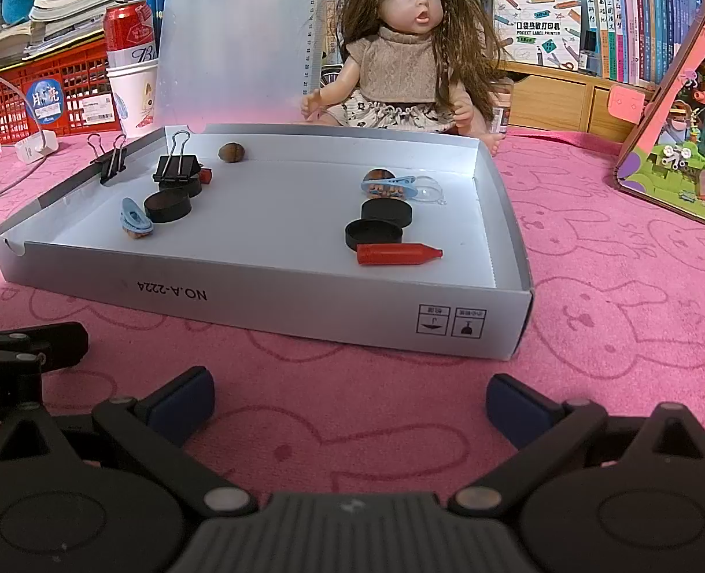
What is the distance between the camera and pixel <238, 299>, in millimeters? 180 mm
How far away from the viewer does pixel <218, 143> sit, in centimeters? 37.7 cm
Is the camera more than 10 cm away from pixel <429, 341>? Yes
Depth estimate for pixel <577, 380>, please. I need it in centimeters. 16.6 cm
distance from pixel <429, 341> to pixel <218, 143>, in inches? 11.8 in
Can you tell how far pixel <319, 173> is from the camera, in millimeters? 343 mm
